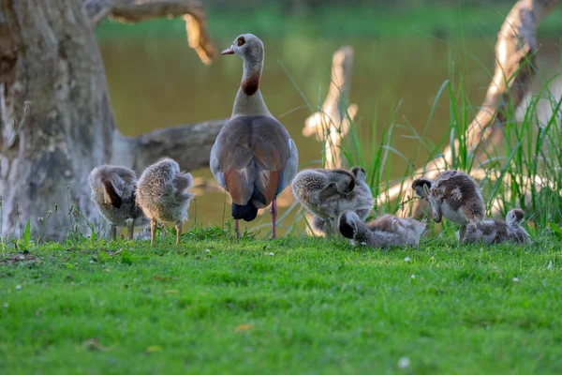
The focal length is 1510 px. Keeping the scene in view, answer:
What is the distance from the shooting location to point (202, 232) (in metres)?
15.5

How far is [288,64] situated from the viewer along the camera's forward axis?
225ft

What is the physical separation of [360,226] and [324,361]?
527 cm

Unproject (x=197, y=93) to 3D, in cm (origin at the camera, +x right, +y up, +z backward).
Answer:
(-335, 376, -6028)

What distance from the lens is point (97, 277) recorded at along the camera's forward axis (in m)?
11.3

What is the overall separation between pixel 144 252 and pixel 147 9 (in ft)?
55.7

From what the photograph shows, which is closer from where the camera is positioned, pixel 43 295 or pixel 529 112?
pixel 43 295

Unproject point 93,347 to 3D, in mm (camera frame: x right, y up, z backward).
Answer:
(-1071, -911, -8602)

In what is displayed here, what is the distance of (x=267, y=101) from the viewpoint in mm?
55594

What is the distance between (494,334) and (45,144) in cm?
1540

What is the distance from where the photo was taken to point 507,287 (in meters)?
11.2

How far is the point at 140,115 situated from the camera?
51.8m

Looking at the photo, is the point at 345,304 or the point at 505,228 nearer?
the point at 345,304

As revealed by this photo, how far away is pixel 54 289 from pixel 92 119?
46.8ft

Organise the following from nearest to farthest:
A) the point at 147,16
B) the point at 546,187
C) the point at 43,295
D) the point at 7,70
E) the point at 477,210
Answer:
the point at 43,295
the point at 477,210
the point at 546,187
the point at 7,70
the point at 147,16

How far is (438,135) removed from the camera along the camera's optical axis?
46031 mm

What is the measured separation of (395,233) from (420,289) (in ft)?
9.77

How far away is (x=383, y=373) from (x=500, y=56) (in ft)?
57.1

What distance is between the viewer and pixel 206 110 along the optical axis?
52.9 metres

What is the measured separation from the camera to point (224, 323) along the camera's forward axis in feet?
30.7

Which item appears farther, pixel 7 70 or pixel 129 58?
pixel 129 58

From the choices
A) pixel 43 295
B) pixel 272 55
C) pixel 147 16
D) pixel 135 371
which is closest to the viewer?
pixel 135 371

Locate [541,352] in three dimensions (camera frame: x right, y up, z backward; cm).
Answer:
(150, -94, -867)
